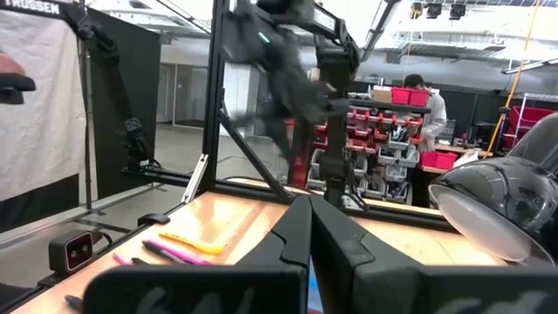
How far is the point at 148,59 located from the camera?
109.18 inches

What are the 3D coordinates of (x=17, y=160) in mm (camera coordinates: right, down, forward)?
(-1689, 17, 1808)

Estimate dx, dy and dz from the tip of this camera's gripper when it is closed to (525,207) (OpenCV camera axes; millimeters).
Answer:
(209, 25, 144)

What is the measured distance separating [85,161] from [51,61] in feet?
2.61

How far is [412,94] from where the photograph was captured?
2064 millimetres

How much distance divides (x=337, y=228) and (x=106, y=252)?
0.50 metres

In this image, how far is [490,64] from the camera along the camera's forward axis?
3943 millimetres

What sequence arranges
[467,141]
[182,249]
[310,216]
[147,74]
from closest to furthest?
[310,216] < [182,249] < [147,74] < [467,141]

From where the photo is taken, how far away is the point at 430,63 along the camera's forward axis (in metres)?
4.08

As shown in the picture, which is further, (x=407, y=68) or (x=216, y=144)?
(x=407, y=68)

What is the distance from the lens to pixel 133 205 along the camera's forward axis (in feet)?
8.87

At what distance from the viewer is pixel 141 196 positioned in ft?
9.55

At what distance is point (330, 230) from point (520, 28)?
4988 mm

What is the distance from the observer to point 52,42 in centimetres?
188.2

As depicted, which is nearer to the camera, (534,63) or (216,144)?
(216,144)

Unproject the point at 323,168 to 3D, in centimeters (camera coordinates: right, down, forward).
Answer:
(11.1, 2.7, 72.8)

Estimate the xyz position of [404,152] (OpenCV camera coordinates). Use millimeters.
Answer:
(926, -46, 2126)

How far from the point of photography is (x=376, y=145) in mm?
2207

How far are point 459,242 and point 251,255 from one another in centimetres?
72.9

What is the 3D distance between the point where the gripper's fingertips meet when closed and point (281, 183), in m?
0.69

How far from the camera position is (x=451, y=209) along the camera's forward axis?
30.4 centimetres

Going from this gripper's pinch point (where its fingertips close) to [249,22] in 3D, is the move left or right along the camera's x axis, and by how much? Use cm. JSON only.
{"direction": "left", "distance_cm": 4.8}

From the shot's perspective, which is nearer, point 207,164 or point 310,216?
point 310,216

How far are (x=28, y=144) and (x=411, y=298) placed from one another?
2.47 metres

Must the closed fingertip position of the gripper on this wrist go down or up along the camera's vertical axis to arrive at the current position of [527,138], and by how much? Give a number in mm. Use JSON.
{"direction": "up", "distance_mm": 39}

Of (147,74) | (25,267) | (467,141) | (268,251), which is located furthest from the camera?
(467,141)

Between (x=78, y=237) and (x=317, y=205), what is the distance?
17.33 inches
